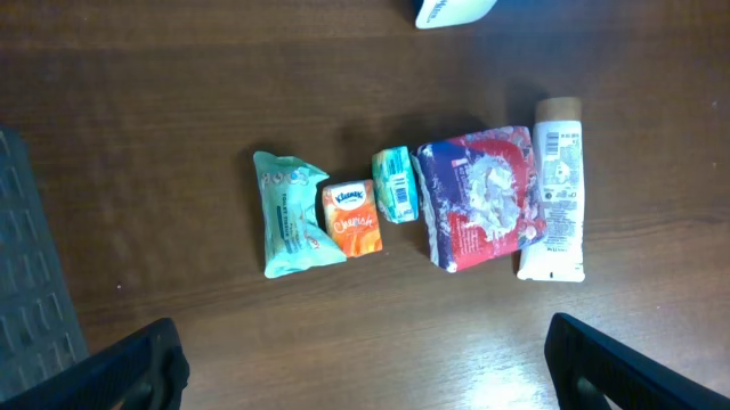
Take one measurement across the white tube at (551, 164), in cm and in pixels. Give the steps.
True span ≈ 20.9 cm
Endpoints: (551, 99), (551, 279)
Span in pixels = 279 − 99 = 180 px
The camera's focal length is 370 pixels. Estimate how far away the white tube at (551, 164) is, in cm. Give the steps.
Distance from the camera = focal length × true span ÷ span in pixels = 370 × 20.9 ÷ 180 = 43.0 cm
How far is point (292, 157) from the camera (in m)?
0.362
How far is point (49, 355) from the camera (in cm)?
29.8
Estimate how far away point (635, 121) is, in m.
0.483
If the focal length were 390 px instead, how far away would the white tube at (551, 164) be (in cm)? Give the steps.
Distance from the camera = focal length × true span ÷ span in pixels = 390 × 20.9 ÷ 180 = 45.3 cm
